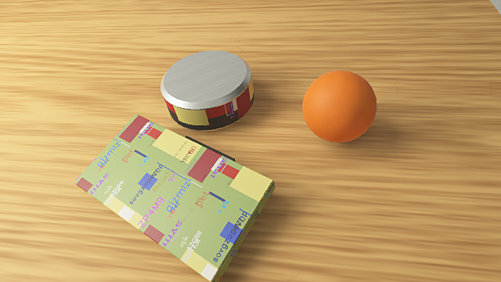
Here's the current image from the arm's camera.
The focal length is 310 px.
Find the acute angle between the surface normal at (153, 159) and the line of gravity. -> about 10 deg
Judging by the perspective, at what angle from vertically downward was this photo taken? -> about 42 deg
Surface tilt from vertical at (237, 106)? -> about 0 deg
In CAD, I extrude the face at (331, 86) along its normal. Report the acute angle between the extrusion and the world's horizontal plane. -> about 68 deg
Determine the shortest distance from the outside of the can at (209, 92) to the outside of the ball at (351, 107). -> about 0.05 meters
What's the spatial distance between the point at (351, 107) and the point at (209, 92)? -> about 0.12 meters
